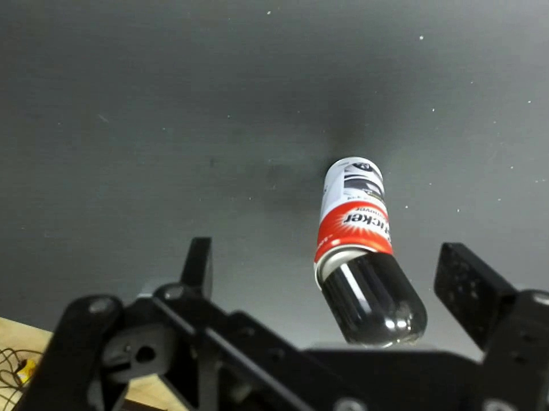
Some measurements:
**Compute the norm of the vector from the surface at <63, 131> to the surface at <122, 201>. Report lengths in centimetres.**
Looks like 9.6 centimetres.

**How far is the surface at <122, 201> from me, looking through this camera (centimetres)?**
Somewhere near 46.6 centimetres.

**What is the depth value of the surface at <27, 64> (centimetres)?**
Close to 39.9 centimetres.

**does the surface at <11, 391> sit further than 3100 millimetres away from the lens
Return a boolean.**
false

